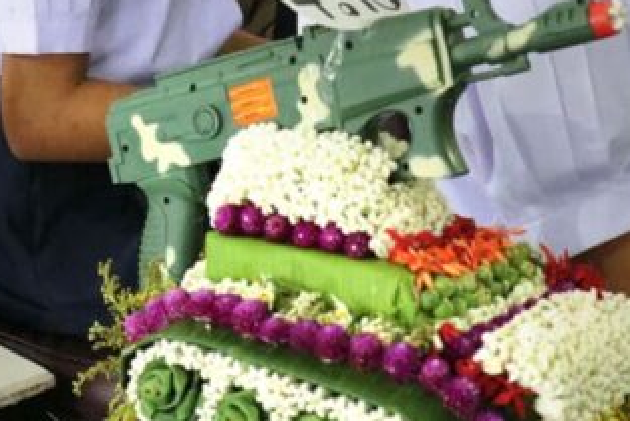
**Is the gun barrel @ x=544, y=33's width bigger than 0.76 centimeters?
[A] Yes
[B] No**
A

**Which of the toy machine gun @ x=329, y=85 and the white short sleeve @ x=562, y=97 is at the greater distance from the camera?
[A] the white short sleeve
[B] the toy machine gun**
A

**camera to the gun barrel @ x=544, y=33 distance pls
[A] 14.4 centimeters
[B] 55.9 centimeters
[C] 110.4 centimeters
[D] 28.3 centimeters**
C

**What's the real length of the gun barrel @ x=544, y=33, longest dimension?
[A] 2.6 centimeters
[B] 4.8 centimeters
[C] 8.9 centimeters
[D] 1.4 centimeters**
C

**If you stretched a string from the gun barrel @ x=544, y=33 straight to the toy machine gun @ x=329, y=85, how long would it be?
[A] 5.4 centimeters
[B] 21.1 centimeters
[C] 13.4 centimeters
[D] 8.6 centimeters**
C

